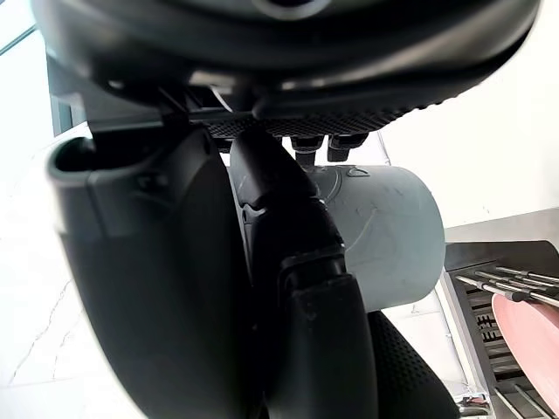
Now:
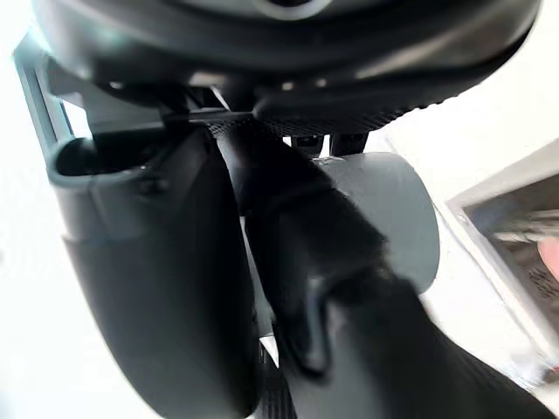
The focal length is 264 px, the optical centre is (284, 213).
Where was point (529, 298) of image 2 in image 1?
[471, 338]
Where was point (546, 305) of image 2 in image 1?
[484, 348]
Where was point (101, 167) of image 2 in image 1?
on the gripper
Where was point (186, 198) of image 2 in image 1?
on the gripper
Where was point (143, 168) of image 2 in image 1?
on the gripper
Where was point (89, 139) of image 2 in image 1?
on the gripper
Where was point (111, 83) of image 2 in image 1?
on the gripper
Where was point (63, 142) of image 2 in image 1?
on the gripper
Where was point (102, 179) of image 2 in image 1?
on the gripper
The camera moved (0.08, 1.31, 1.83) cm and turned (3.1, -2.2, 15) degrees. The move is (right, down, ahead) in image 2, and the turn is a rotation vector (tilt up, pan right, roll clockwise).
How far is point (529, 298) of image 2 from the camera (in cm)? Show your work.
In image 1: (471, 338)
Lens distortion: small
Corrected for the turn = (471, 338) rotated by (-3.1, 2.2, -15) degrees = (521, 302)
Disparity in x = 521 - 529 = -8 px, too small to triangulate
Depth by eye ≈ 39.5 cm
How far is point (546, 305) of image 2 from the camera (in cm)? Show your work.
In image 1: (484, 348)
Lens distortion: small
Corrected for the turn = (484, 348) rotated by (-3.1, 2.2, -15) degrees = (538, 309)
Disparity in x = 538 - 546 = -8 px, too small to triangulate
Depth by eye ≈ 38.4 cm
